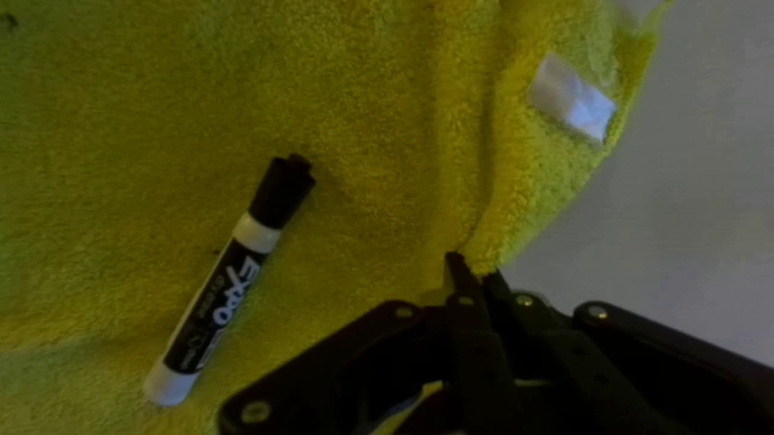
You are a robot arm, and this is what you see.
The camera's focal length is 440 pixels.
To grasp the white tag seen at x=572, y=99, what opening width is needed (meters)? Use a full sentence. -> In reality, the white tag seen at x=572, y=99 is 0.016 metres wide.
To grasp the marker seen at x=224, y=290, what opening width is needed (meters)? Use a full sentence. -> In reality, the marker seen at x=224, y=290 is 0.015 metres wide.
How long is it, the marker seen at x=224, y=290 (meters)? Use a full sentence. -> The overall length of the marker seen at x=224, y=290 works out to 0.117 metres.
